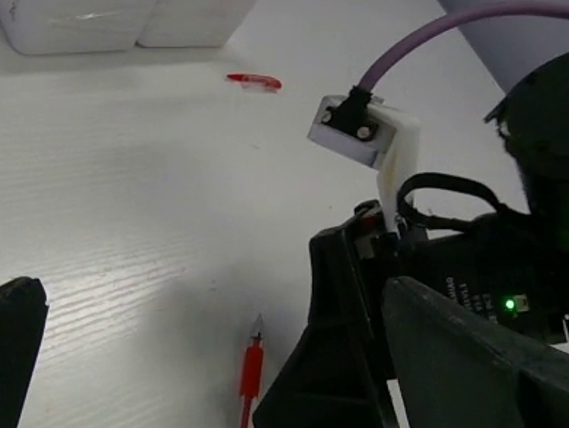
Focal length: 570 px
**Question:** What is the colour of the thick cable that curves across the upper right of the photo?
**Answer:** Purple

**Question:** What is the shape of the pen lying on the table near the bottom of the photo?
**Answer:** The pen is long and slender, tapering to a point at one end.

**Question:** What's the camera depth reading for the spot at x=78, y=21 (cm)? Round it.
**Answer:** 36 cm

**Question:** Between the spot at x=512, y=98 and the spot at x=78, y=21, how far is it (cm)? Round it.
**Answer:** 27 cm

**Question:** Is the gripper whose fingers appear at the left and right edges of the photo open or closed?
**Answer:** The gripper is open.

